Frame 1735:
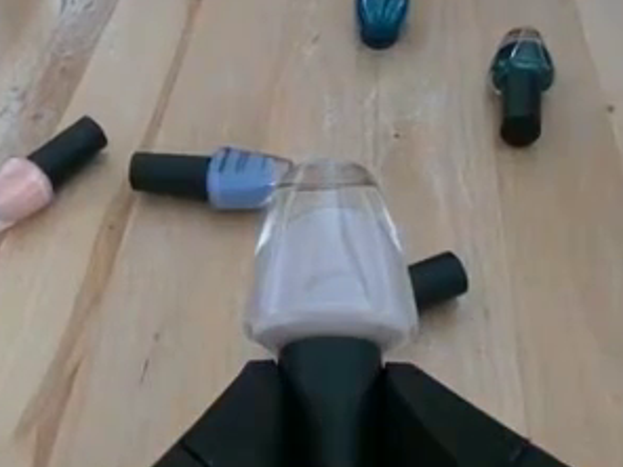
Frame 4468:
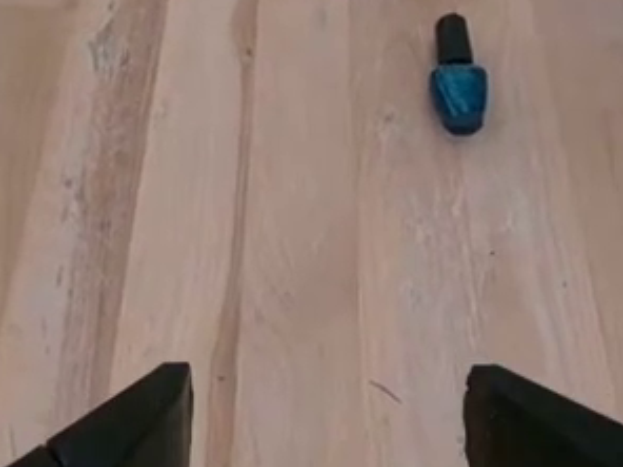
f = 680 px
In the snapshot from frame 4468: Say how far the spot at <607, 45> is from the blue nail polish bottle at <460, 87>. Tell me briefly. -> Close to 9.3 cm.
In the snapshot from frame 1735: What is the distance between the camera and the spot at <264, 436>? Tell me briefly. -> About 7.6 cm.
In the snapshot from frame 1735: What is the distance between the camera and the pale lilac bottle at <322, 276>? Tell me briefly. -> Depth: 10.4 cm.
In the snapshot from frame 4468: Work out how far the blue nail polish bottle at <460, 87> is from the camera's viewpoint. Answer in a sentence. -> The blue nail polish bottle at <460, 87> sits about 31.3 cm away.
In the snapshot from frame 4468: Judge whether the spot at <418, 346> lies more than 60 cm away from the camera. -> Nope
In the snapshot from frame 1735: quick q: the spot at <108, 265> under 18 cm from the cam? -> Nope
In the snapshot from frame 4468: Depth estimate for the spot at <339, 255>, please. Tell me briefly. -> Estimated at 28.3 cm.
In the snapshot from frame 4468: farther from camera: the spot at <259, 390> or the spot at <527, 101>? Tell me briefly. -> Probably the spot at <527, 101>.
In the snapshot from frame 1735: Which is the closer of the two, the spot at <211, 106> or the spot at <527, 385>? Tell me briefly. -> The spot at <527, 385>, it seems.
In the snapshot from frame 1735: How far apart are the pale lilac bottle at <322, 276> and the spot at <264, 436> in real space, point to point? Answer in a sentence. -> I get 3.3 cm.
